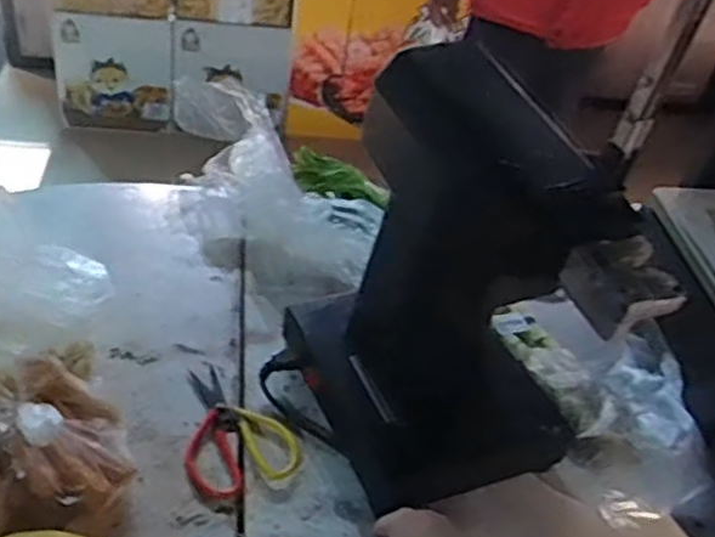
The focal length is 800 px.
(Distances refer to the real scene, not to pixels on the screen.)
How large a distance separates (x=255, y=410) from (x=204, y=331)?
0.441 ft

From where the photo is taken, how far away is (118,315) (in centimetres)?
94.5

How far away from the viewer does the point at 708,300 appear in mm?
860

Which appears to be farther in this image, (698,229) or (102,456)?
(698,229)

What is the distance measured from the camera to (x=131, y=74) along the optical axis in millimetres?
2699

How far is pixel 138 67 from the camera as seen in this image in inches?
105.88

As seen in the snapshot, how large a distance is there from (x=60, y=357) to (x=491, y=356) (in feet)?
1.453

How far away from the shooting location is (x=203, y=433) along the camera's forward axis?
81.7 centimetres

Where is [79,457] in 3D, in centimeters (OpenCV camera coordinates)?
(-25.5, 17.3, 70.6)

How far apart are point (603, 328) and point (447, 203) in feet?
0.521

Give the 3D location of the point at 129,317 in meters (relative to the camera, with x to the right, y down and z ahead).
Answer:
(-0.275, 0.059, 0.942)

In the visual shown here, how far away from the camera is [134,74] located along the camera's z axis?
8.865ft

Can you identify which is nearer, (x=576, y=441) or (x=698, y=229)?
(x=576, y=441)

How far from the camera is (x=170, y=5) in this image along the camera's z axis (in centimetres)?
255.4

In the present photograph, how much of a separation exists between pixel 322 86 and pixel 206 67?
427mm

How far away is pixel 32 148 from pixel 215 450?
86.51 inches

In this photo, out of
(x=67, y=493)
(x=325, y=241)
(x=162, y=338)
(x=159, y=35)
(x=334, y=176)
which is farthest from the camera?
(x=159, y=35)

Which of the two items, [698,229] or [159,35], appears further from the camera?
[159,35]

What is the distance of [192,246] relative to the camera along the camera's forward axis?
1062 millimetres

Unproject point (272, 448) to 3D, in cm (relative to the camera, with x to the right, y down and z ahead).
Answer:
(-8.8, 18.8, 82.0)

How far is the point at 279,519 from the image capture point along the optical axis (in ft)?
2.487

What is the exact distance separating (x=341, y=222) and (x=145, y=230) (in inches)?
10.57

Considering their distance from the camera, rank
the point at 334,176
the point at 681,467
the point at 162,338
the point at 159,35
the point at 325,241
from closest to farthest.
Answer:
the point at 681,467 < the point at 162,338 < the point at 325,241 < the point at 334,176 < the point at 159,35
